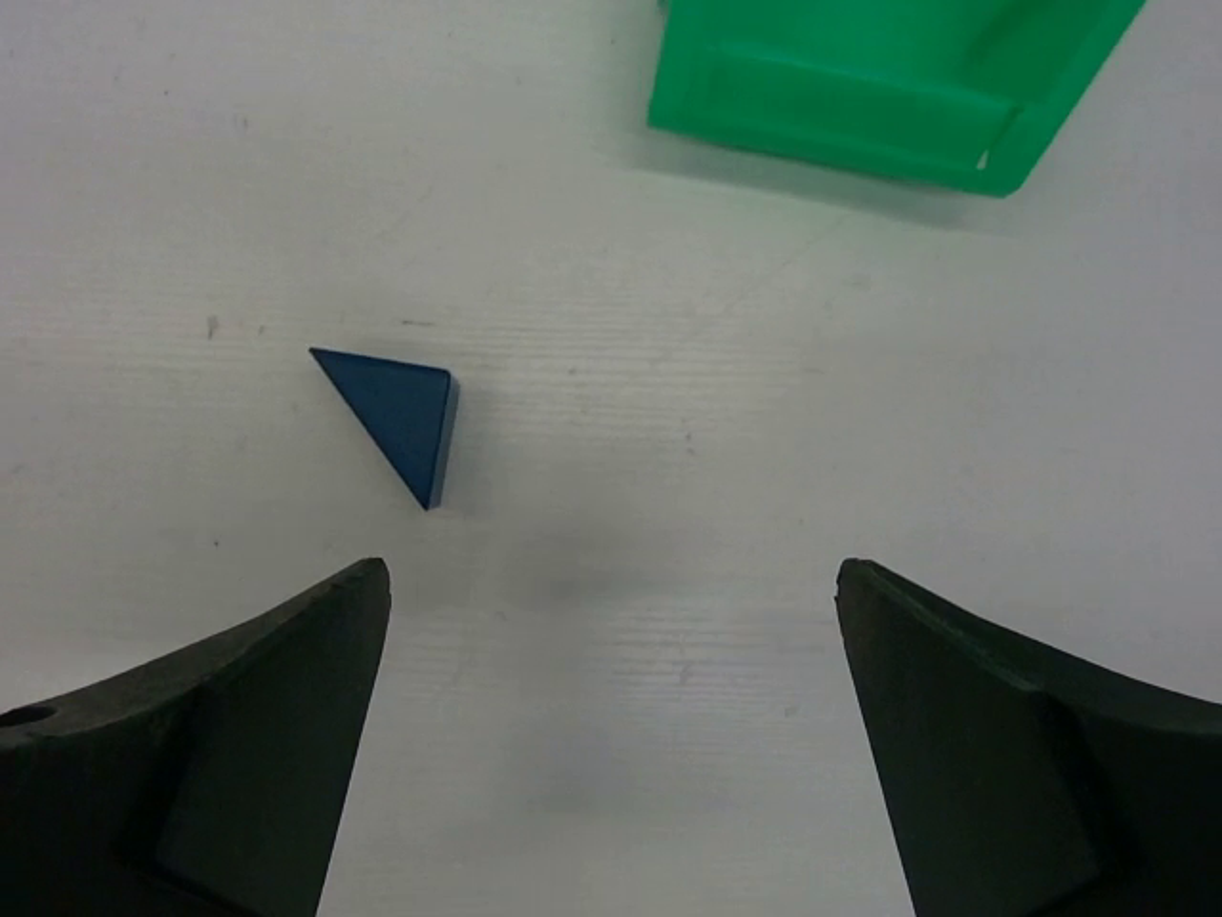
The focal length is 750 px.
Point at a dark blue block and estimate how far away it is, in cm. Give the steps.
Position in the image: (405, 402)
Endpoints: (369, 430), (449, 372)
Span in pixels = sqrt((449 - 369)**2 + (430 - 372)**2) = 99 px
True span ~ 2.7 cm
Distance = focal length * true span / span in pixels = 750 * 2.7 / 99 = 20.5 cm
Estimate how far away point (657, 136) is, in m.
0.244
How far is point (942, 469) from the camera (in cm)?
25.4
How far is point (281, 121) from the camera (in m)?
0.232
